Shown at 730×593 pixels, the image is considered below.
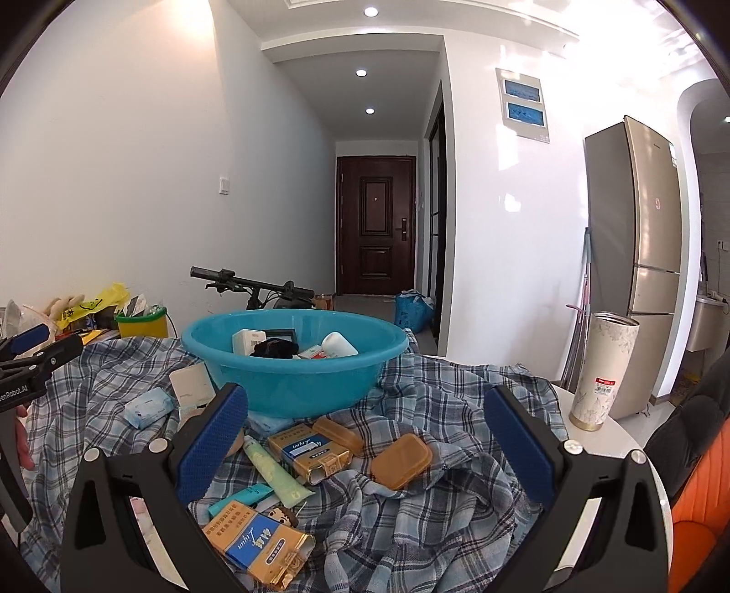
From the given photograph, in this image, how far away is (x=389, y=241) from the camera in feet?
13.70

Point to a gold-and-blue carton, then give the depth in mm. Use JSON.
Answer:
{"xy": [308, 451], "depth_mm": 260}

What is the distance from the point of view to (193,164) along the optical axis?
1014 mm

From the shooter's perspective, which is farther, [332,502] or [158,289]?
[158,289]

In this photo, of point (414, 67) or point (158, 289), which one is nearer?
point (158, 289)

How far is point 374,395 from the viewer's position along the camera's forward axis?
424 millimetres

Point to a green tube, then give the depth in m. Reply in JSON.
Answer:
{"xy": [276, 470], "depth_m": 0.246}

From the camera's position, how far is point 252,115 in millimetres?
1427

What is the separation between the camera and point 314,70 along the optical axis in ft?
5.72

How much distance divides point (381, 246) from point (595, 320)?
4.03m

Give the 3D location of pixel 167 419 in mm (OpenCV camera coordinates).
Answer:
(-284, 166, 308)

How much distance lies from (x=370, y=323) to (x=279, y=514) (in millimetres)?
374

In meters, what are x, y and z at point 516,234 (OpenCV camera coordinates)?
(0.893, -0.411, 1.426)

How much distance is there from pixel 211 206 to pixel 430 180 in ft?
8.46

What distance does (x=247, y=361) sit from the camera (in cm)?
25.8

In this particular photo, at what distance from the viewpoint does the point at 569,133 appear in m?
1.18

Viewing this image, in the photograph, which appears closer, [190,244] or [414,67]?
[190,244]

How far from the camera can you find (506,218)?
1413 mm

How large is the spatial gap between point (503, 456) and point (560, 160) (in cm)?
180.6

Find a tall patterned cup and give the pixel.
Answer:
(602, 370)

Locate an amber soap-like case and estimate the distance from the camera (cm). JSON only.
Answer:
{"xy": [402, 461], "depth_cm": 24.4}
